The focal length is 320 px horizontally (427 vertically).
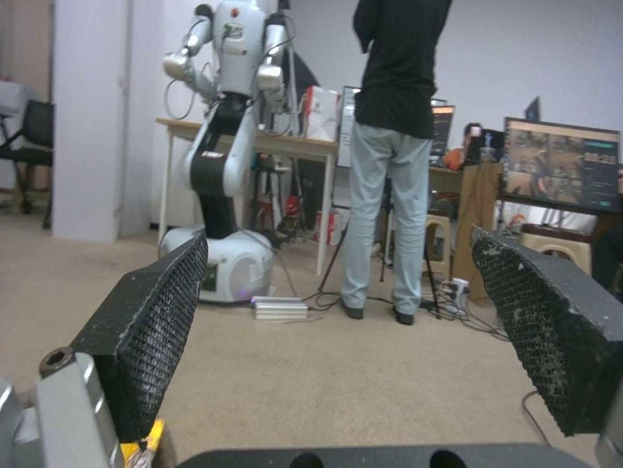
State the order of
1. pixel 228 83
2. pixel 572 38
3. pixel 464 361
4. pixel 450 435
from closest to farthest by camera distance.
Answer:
pixel 450 435 < pixel 464 361 < pixel 228 83 < pixel 572 38

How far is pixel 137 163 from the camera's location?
2.46 metres

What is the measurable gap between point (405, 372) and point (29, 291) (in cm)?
144.4

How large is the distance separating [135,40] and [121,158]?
675mm

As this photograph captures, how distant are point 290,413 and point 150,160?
7.693ft

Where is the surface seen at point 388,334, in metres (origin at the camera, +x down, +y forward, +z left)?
(0.319, 1.351, -0.329)

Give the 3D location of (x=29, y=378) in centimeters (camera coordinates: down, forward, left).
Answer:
(26.3, 77.0, 68.2)

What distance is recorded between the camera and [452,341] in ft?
4.43

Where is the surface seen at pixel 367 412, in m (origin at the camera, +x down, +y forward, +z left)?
(0.362, 0.861, -0.151)

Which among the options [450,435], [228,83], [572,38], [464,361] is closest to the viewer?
[450,435]

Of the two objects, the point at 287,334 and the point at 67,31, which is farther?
the point at 67,31

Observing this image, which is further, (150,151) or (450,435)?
(150,151)

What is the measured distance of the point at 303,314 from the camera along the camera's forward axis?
1412 mm

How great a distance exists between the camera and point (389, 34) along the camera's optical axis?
1.35 metres

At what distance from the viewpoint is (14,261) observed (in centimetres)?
155.2

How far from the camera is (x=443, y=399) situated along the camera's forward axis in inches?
37.49

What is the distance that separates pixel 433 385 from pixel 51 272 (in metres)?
1.67

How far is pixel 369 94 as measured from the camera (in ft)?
4.64

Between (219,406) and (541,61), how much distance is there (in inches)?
178.04

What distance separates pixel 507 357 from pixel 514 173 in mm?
901

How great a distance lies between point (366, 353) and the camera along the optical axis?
1.18m

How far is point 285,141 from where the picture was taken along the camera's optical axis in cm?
233.3

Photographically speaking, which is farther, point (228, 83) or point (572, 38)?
point (572, 38)
